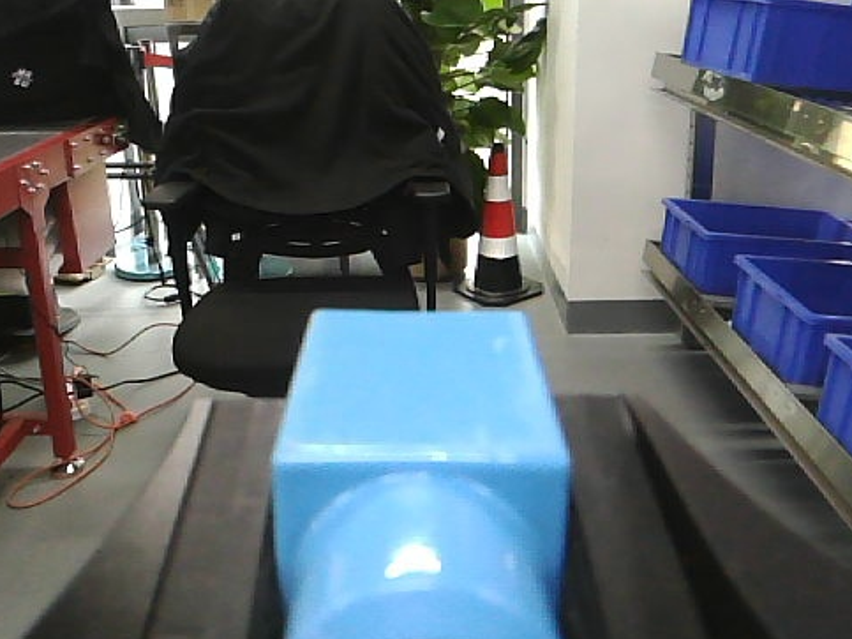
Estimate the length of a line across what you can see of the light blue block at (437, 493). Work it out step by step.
True size ≈ 2.8 cm
Opposite edges: (272, 493), (572, 493)
Apparent size = 572 − 272 = 300 px
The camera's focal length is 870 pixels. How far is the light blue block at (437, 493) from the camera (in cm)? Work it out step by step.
Depth = focal length × true size ÷ apparent size = 870 × 2.8 ÷ 300 = 8.1 cm
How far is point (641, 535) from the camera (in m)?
0.084
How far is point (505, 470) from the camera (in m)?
0.082
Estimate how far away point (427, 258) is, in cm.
183.0
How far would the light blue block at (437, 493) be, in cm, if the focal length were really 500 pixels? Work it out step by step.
Depth = focal length × true size ÷ apparent size = 500 × 2.8 ÷ 300 = 4.7 cm
